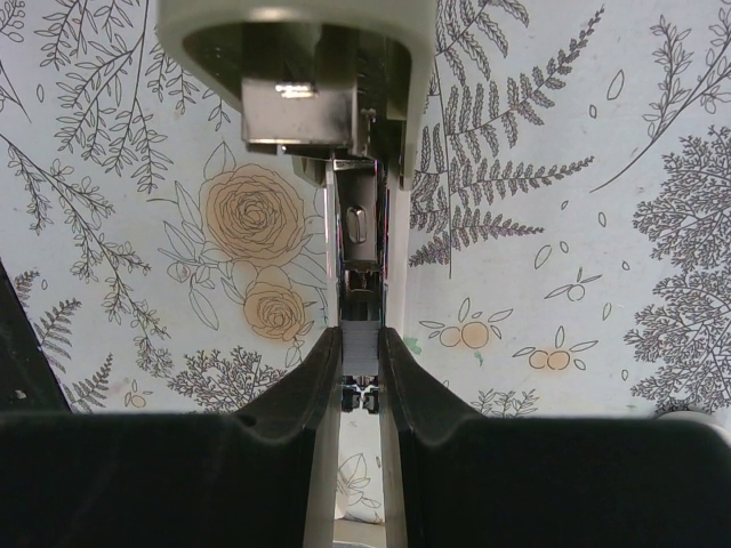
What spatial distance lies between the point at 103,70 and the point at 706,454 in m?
0.183

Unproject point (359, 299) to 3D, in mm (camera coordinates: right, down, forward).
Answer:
(-2, 7, 142)

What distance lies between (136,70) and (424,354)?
14.9cm

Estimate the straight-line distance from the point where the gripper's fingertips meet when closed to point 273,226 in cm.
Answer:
5.5

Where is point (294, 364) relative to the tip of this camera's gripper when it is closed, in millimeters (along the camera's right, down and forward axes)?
(-30, 18, 47)

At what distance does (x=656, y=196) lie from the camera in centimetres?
15.2

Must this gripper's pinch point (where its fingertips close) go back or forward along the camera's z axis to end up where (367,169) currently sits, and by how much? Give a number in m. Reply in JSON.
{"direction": "back", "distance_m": 0.033}

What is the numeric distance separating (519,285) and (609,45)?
83mm

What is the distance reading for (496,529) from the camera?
3.0 cm

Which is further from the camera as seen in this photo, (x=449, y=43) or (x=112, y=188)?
(x=112, y=188)

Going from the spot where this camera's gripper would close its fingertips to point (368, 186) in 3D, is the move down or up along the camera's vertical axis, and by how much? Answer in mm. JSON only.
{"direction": "up", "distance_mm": 44}

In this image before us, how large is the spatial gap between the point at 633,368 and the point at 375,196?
0.137 metres

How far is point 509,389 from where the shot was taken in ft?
0.632

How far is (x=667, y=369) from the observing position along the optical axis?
181 mm

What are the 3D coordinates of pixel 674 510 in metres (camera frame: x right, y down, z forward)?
(0.020, 0.015, 0.029)

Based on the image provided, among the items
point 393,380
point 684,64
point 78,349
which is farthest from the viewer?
point 78,349

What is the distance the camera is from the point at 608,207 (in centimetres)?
15.5

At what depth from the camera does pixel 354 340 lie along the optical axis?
0.489ft

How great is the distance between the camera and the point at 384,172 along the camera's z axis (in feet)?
0.394

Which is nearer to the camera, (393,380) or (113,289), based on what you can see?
(393,380)

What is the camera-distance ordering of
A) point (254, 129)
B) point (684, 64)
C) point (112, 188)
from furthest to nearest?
point (112, 188) > point (684, 64) > point (254, 129)

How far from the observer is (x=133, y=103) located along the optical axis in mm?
153

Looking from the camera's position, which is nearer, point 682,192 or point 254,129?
point 254,129

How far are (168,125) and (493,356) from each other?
152 millimetres

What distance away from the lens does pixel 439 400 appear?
0.279 ft

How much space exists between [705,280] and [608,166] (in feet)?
0.196

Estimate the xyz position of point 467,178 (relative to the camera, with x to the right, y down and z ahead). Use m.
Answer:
(0.035, -0.035, 0.155)
